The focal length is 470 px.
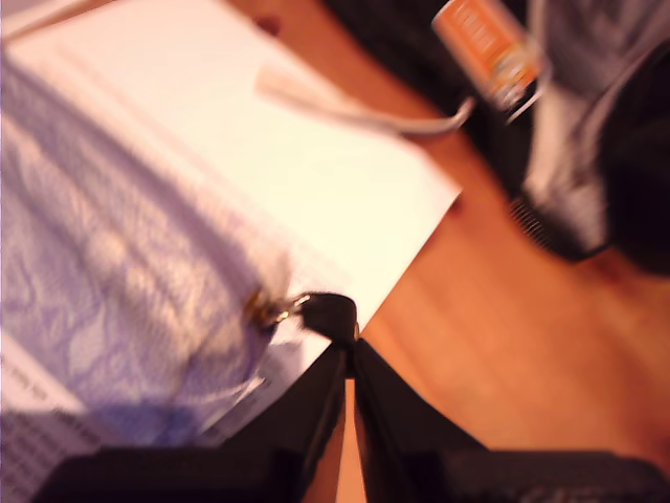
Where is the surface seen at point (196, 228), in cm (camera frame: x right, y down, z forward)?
(-6.2, -1.1, 20.2)

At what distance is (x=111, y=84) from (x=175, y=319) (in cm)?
12.4

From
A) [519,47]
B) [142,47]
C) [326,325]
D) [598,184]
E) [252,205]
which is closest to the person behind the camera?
[326,325]

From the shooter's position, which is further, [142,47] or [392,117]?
[392,117]

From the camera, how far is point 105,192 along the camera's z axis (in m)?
0.194

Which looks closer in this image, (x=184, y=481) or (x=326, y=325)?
(x=184, y=481)

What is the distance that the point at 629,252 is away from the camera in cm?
29.2

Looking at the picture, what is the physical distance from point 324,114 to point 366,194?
0.054m

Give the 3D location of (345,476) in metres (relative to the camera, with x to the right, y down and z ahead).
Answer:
(0.001, 0.082, 0.176)

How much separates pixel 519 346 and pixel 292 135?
0.514 ft

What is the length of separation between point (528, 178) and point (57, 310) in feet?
0.819

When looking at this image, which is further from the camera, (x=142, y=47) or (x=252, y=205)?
(x=142, y=47)

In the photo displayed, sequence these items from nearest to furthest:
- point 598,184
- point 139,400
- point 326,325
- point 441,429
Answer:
point 441,429 < point 326,325 < point 139,400 < point 598,184

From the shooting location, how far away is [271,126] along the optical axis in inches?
9.72

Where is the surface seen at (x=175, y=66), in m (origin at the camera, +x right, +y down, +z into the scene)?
(-0.086, -0.096, 0.245)

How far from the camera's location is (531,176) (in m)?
0.285

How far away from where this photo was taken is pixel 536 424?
0.703 ft

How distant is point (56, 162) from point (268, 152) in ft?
0.302

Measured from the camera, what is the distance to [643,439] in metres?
0.231

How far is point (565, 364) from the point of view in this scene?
0.237m

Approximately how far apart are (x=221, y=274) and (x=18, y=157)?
0.092 meters

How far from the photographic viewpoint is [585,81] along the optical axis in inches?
12.41

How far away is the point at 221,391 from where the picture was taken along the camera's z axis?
174 millimetres
